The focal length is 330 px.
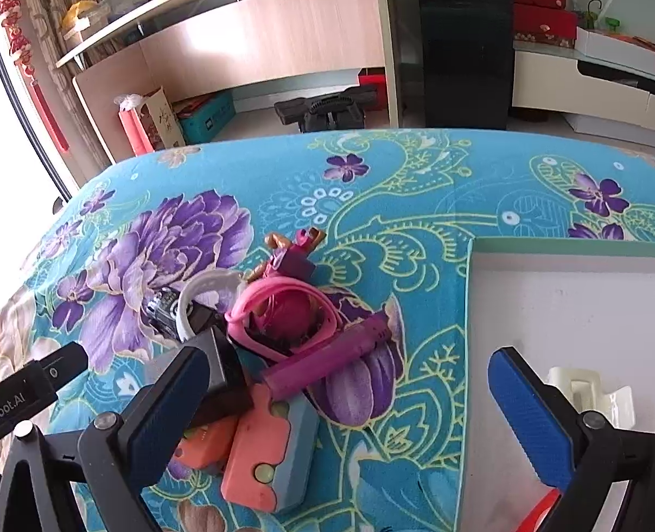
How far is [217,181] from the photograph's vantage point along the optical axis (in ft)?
1.14

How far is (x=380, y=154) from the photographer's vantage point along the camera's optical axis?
0.31 meters

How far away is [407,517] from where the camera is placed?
126mm

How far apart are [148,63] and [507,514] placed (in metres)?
1.90

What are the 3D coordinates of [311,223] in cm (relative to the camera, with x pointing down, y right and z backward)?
(-3.5, -1.3, -27.1)

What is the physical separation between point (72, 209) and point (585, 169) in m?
0.68

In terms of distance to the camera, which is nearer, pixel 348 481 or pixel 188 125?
pixel 348 481

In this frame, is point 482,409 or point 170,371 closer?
point 170,371

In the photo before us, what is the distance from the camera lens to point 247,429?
6.11 inches

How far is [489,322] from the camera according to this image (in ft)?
0.60

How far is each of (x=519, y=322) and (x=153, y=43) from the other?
1.79m

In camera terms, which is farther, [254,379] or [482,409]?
[254,379]

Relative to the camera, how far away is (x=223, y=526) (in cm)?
13.4

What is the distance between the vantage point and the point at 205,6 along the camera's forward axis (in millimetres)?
1178

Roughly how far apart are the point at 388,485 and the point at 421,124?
129.9 centimetres

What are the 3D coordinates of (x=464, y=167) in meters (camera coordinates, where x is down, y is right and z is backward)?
(-0.090, 0.125, -0.277)

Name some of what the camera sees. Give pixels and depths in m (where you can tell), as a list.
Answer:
- black charger [222, 383]: 0.144 m
- cream clip [591, 395]: 0.116 m
- purple tube [328, 361]: 0.178 m
- orange-and-blue block [267, 456]: 0.145 m
- pink wristband [283, 315]: 0.190 m
- red tube [529, 524]

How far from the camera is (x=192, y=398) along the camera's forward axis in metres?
0.10
